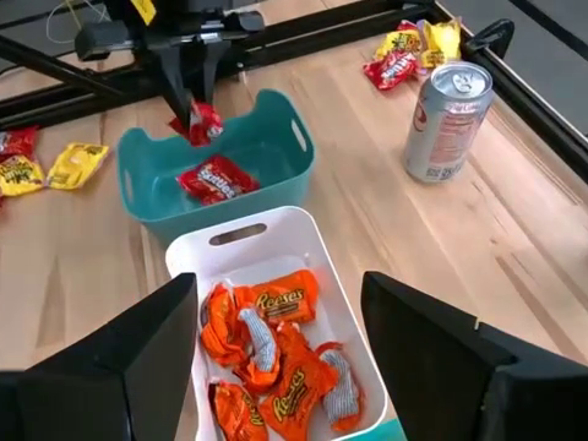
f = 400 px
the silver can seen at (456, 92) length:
12.7 cm
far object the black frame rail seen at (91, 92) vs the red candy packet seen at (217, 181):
the black frame rail
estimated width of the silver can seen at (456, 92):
6.3 cm
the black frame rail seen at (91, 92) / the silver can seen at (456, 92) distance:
49.5 cm
